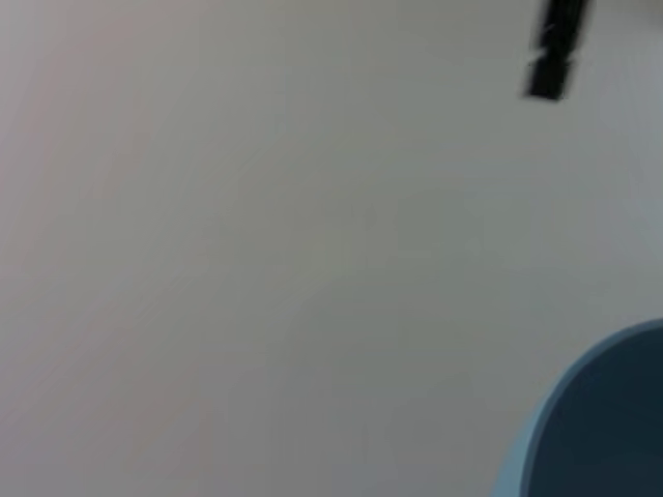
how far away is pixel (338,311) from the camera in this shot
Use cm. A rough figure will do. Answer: 49 centimeters
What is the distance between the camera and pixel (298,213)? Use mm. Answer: 535 millimeters
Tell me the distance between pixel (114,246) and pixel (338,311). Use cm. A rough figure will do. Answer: 19 centimeters
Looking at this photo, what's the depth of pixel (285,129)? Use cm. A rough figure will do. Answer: 57 centimeters
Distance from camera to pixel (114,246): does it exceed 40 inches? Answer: no
